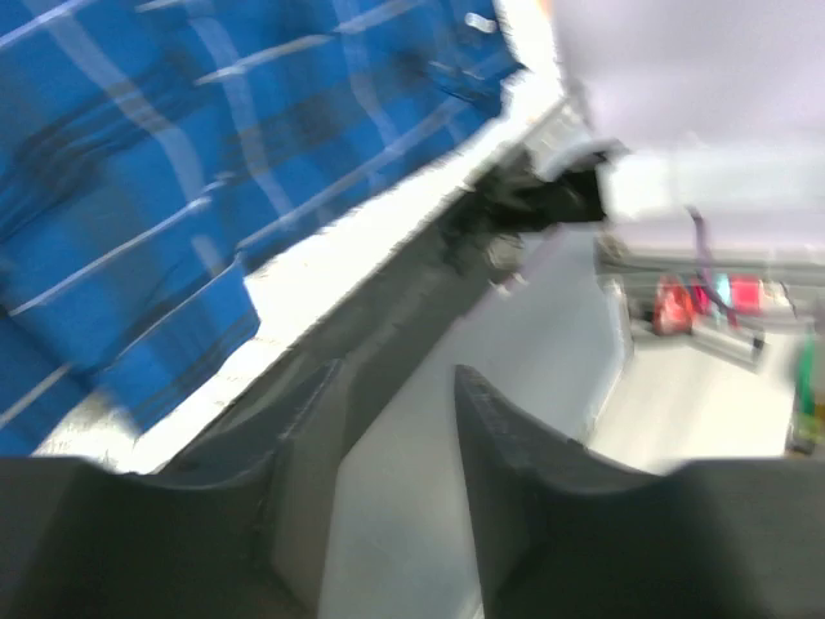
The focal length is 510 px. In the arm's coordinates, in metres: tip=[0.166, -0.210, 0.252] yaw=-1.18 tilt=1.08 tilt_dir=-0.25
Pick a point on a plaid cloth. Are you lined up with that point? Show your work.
Plaid cloth: at (182, 138)
Spot straight below the gripper: (133, 322)
Offset right in the image ≈ 0.029 m
Offset up in the image ≈ 0.105 m
Image right, in the arm's axes = (cos(yaw), sin(yaw)) = (cos(-1.18), sin(-1.18)) = (0.381, -0.925)
Image up, in the arm's axes = (-sin(yaw), cos(yaw)) = (0.925, 0.381)
Move = offset right * image right + offset up * image up = 0.029 * (0.381, -0.925) + 0.105 * (0.925, 0.381) = (0.108, 0.013) m
Goal = tip + move = (0.166, -0.210) + (0.108, 0.013) = (0.274, -0.197) m
Length of the move = sqrt(0.108^2 + 0.013^2) = 0.109 m
Lined up (within 0.02 m)? 0.109 >= 0.02, so no
